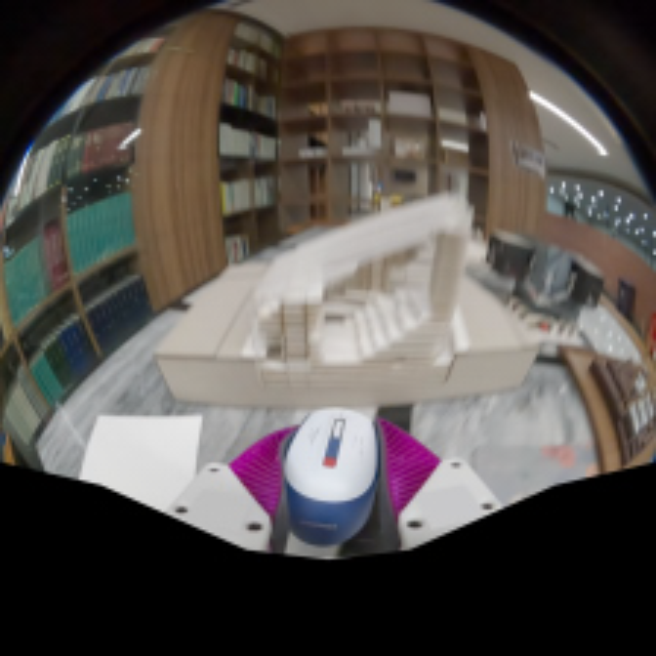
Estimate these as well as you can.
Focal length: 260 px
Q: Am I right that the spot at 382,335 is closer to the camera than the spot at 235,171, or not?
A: Yep.
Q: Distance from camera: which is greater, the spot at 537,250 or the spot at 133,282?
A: The spot at 133,282.
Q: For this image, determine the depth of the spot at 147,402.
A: 30.9 cm.
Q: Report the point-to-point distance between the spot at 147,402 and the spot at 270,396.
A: 20.8 cm.
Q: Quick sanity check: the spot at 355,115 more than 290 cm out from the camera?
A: Nope.
